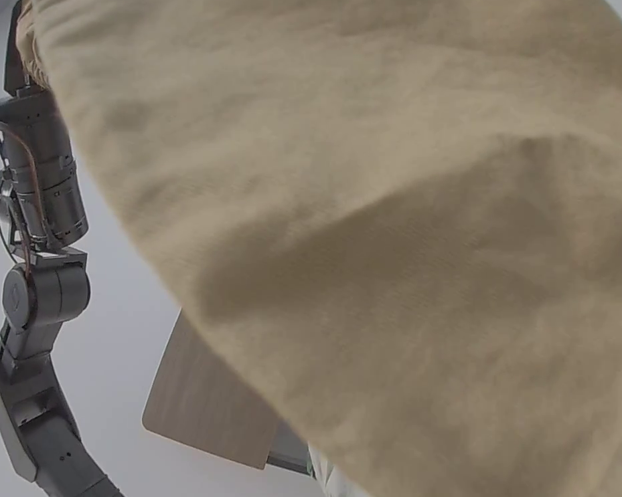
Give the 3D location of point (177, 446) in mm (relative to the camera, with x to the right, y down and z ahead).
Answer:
(-446, 573, 960)

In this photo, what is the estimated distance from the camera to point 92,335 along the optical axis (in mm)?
1063

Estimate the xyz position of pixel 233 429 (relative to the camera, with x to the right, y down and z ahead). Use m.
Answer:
(-0.254, 0.517, 0.953)

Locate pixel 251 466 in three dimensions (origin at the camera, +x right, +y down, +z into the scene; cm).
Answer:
(-20.8, 62.2, 90.9)

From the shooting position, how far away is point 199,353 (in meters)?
1.035

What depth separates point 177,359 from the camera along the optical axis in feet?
3.372

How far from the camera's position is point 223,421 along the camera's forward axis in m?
0.962

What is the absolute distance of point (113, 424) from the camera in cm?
96.5

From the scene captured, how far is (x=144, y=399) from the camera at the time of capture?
3.292ft

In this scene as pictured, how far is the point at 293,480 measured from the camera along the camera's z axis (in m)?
0.944

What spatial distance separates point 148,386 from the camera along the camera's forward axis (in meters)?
1.020

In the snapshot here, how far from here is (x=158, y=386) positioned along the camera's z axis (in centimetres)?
98.9
